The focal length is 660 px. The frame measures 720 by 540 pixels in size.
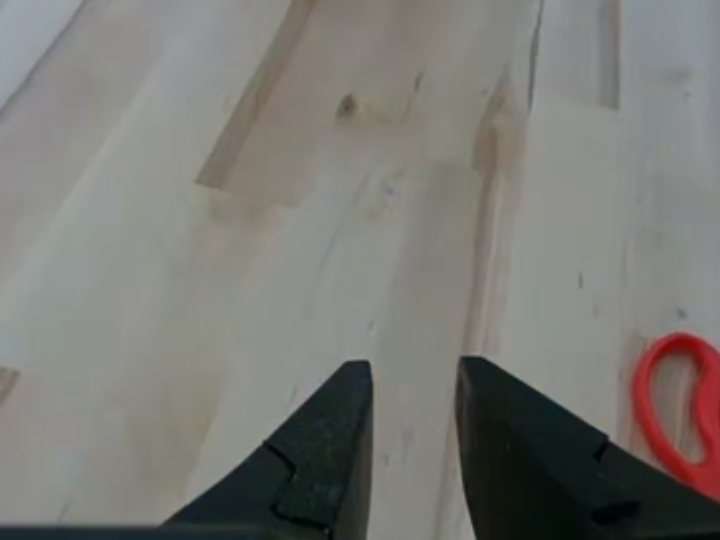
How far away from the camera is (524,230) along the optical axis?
0.275 meters

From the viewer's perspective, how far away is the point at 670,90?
33.8 centimetres

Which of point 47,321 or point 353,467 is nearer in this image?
point 353,467

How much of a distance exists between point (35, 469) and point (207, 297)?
3.12 inches

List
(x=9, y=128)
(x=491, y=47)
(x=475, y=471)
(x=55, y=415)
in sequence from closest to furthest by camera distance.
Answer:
1. (x=475, y=471)
2. (x=55, y=415)
3. (x=9, y=128)
4. (x=491, y=47)

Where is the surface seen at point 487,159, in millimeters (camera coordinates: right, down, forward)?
(58, -50, 297)

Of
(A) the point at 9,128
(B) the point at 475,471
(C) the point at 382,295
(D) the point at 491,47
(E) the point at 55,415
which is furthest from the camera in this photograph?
(D) the point at 491,47

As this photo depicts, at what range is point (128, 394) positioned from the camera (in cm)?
21.7

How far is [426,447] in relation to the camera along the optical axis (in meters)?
0.217

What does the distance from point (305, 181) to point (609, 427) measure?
0.152 meters

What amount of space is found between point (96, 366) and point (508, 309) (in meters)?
0.150

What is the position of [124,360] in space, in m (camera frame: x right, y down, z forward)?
(-0.081, 0.031, 0.225)

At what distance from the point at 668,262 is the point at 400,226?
11.2 centimetres

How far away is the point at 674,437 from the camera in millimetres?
226

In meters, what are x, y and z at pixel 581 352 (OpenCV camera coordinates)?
(0.082, 0.030, 0.243)

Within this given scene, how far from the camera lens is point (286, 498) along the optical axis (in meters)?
0.062

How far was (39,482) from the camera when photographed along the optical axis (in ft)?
0.651

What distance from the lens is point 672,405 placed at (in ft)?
0.765

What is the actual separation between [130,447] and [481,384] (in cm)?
15.0

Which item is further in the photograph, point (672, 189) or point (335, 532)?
point (672, 189)

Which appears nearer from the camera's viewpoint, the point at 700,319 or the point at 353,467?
the point at 353,467

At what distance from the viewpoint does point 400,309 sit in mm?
247

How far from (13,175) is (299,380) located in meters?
0.148
